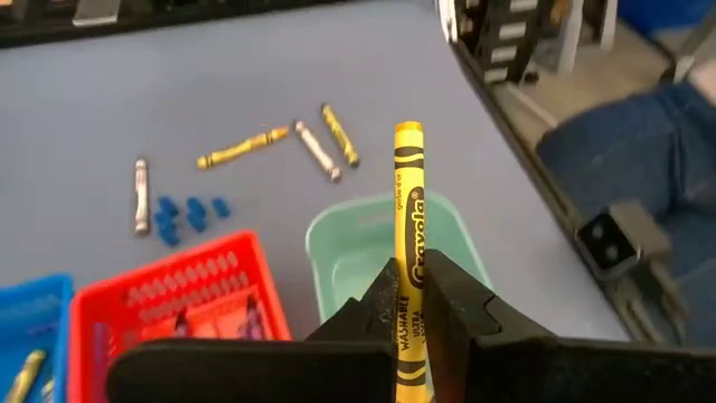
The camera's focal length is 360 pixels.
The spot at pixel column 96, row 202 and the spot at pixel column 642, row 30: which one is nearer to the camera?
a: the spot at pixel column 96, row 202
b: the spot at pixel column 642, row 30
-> a
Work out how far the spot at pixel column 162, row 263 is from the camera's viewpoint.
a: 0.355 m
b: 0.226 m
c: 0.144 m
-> b
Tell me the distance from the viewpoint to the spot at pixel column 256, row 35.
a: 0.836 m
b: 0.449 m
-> b
